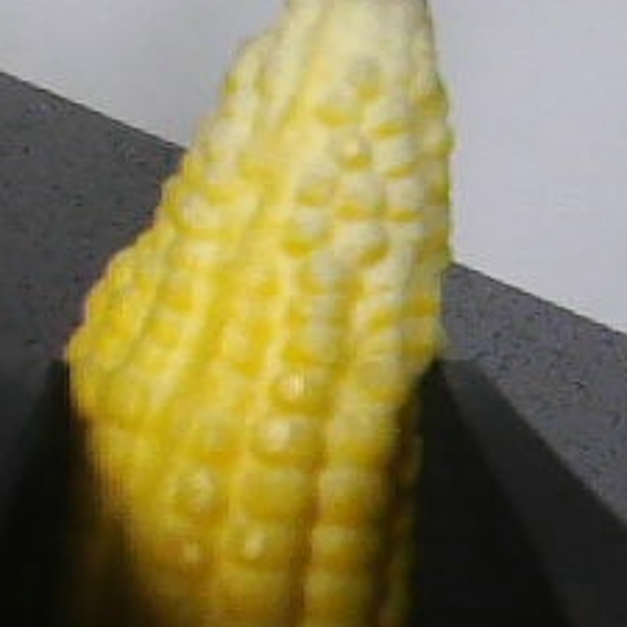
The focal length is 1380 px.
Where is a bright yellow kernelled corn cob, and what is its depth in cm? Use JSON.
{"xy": [254, 344], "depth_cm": 10.3}
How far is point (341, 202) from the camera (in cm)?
10.5
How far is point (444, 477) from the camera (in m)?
0.101
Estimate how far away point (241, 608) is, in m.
0.094
